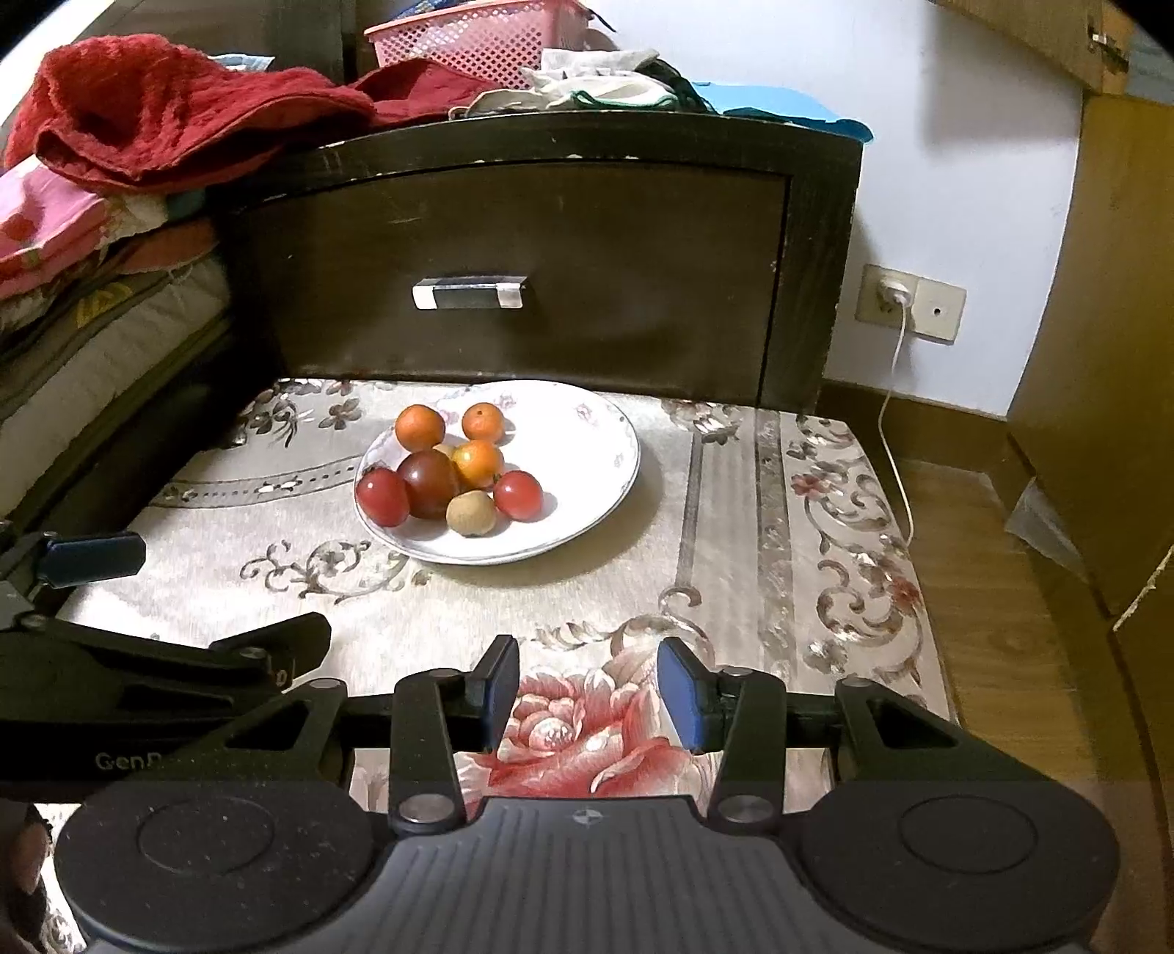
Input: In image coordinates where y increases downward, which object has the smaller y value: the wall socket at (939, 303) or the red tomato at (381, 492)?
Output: the wall socket
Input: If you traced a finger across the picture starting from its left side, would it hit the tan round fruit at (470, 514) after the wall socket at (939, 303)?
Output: no
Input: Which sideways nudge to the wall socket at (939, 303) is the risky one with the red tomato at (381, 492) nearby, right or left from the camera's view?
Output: left
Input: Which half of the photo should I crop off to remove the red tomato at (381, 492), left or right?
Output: left
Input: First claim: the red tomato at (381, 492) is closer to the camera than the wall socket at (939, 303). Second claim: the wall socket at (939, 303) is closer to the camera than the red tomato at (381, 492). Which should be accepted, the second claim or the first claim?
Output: the first claim
